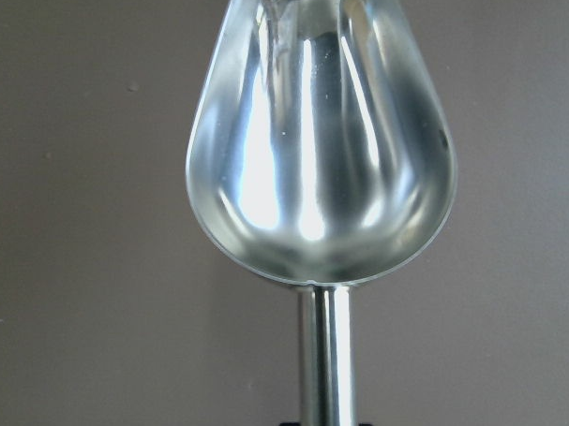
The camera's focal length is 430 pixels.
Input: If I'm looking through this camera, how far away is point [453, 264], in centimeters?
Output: About 30.1 cm.
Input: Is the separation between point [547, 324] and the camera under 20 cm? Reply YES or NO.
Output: NO
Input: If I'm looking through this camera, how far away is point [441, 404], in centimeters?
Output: Roughly 30.3 cm.
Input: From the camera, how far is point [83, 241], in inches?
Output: Looks like 12.4 in.
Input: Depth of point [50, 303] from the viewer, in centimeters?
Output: It's roughly 31.6 cm from the lens.
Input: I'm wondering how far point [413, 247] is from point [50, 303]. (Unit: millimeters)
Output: Approximately 277 mm.
